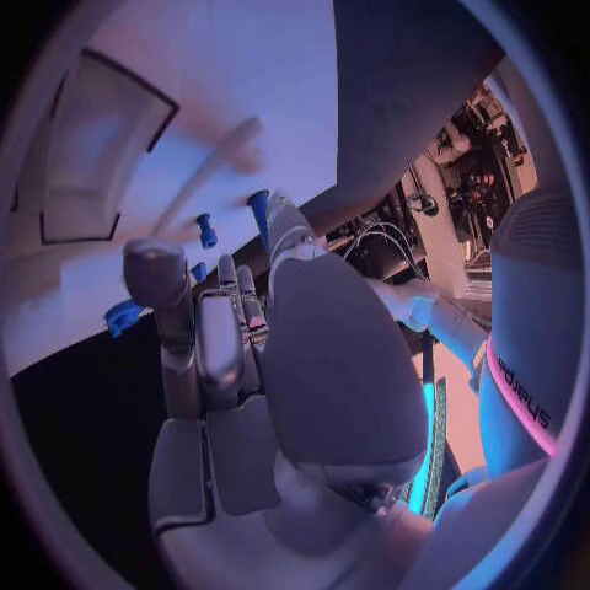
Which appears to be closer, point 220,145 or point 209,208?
point 220,145

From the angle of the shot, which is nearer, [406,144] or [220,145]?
[220,145]

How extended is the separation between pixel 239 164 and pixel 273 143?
2.6cm

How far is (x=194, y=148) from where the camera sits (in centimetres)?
6.6

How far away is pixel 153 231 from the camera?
9.7cm

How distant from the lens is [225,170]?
8.7cm

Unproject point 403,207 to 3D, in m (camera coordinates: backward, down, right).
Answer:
(-0.506, -0.261, 0.420)

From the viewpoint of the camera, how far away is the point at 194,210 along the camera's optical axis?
0.104 metres

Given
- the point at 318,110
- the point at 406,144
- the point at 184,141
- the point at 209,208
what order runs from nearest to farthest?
the point at 184,141, the point at 318,110, the point at 209,208, the point at 406,144

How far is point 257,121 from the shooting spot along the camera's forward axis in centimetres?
7.2

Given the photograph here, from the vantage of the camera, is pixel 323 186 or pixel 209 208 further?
pixel 323 186

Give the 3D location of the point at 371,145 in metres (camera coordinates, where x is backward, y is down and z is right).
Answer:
(-0.152, -0.140, 0.094)

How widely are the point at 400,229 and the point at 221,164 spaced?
638 millimetres

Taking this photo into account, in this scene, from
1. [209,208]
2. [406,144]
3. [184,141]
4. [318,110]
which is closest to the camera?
[184,141]

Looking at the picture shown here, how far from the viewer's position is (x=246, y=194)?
12.5 cm

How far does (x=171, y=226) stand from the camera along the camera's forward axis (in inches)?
3.98

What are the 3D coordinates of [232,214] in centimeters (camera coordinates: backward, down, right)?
(-14.1, -5.9, -5.4)

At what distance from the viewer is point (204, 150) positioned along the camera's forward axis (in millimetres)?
71

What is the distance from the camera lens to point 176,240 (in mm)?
120

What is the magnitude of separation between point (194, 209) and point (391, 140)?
22.5 cm

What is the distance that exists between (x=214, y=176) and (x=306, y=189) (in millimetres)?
129

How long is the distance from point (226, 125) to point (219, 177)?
1.17 inches

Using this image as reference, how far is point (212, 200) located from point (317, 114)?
0.289 ft
